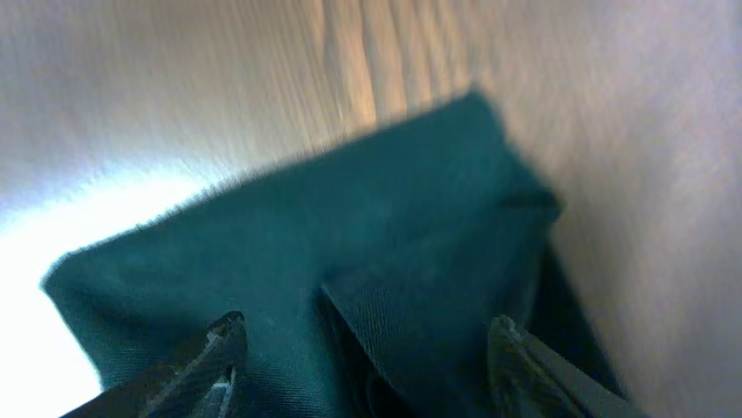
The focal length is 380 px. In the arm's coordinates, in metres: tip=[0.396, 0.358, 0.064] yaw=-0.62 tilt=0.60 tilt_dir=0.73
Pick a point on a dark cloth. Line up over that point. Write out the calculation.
Dark cloth: at (369, 250)
Where the gripper would land: (346, 314)
Error right in the image ≈ 0.009 m
Error up in the image ≈ 0.026 m
Image right, in the arm's axes = (cos(yaw), sin(yaw)) = (cos(-0.62), sin(-0.62)) = (0.814, -0.581)
Image up, in the arm's axes = (-sin(yaw), cos(yaw)) = (0.581, 0.814)
Move = error right × image right + error up × image up = 0.009 × (0.814, -0.581) + 0.026 × (0.581, 0.814) = (0.022, 0.016) m
New position = tip + move = (0.396, 0.358) + (0.022, 0.016) = (0.418, 0.374) m
Distance to move = √(0.022² + 0.016²) = 0.027 m
Lined up before moving (within 0.02 m)? 0.027 ≥ 0.02, so no
